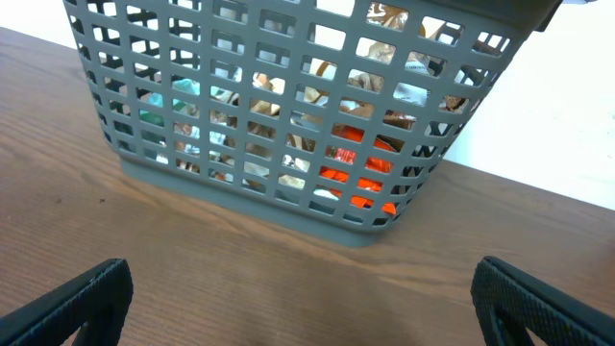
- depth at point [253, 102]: 28 centimeters
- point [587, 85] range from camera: 50 centimeters
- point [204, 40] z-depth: 24 centimeters
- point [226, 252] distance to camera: 31 centimeters
